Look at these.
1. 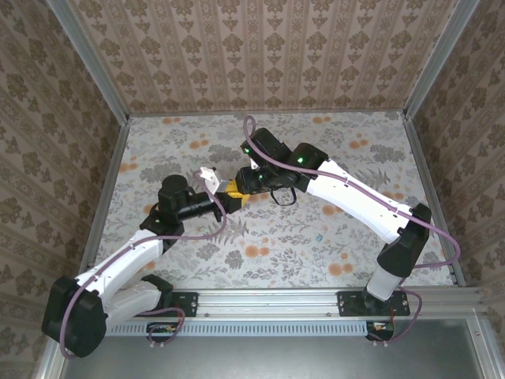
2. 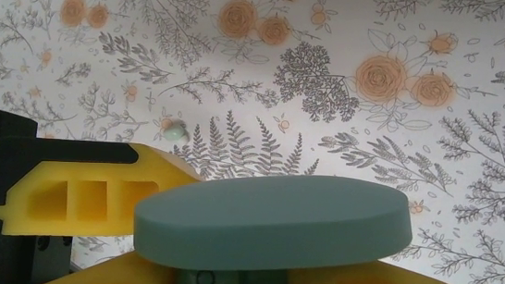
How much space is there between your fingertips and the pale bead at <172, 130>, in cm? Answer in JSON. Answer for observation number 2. {"answer_cm": 29.1}
